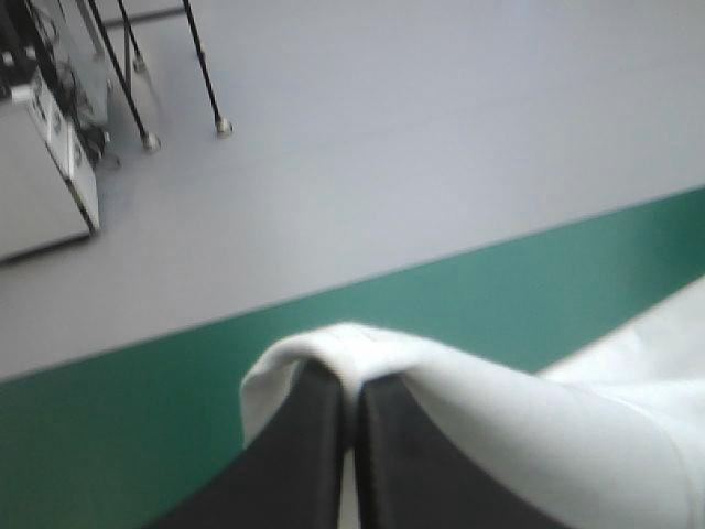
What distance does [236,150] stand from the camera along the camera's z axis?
8.174ft

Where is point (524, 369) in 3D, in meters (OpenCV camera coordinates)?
(0.221, 0.165, 0.684)

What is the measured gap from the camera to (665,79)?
2460mm

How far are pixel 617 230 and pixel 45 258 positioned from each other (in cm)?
203.8

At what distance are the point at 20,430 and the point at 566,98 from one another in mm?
2396

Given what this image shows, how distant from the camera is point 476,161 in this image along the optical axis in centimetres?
221.5

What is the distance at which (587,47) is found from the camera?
8.980ft

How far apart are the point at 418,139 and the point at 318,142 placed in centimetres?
44.2

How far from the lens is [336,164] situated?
7.595ft

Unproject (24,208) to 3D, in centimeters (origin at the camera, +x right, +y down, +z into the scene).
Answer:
(-119.3, -10.6, 203.2)

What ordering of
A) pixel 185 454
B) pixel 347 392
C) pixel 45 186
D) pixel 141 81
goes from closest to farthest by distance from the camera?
pixel 347 392, pixel 185 454, pixel 45 186, pixel 141 81

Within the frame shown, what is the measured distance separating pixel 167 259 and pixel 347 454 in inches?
80.45

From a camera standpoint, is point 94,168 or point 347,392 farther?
point 94,168

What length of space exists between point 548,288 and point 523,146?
159.9 cm

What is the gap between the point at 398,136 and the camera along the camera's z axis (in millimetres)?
2406

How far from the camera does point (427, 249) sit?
190.6 cm

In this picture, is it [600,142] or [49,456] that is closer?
[49,456]

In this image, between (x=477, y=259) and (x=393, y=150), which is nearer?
(x=477, y=259)

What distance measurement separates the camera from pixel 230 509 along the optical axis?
0.200 feet

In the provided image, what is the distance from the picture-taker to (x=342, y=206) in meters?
2.12

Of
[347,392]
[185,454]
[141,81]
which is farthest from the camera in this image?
[141,81]

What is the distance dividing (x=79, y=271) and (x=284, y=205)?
31.51 inches

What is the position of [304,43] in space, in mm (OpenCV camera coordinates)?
(-251, -1119, 3151)
